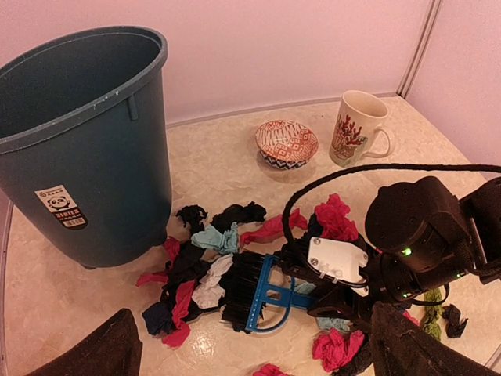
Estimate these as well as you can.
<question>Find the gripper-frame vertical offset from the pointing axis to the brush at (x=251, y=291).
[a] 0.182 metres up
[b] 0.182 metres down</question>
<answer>b</answer>
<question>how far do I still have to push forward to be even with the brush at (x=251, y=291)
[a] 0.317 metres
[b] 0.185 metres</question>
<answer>b</answer>
